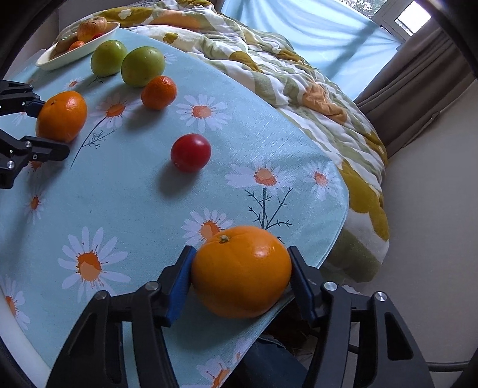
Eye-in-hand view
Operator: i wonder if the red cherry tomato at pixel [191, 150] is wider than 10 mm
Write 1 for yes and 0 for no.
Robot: 1
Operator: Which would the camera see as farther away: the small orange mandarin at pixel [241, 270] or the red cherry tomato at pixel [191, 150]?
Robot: red cherry tomato
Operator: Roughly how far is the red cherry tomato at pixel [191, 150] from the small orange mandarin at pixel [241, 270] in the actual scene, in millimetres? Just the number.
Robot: 93
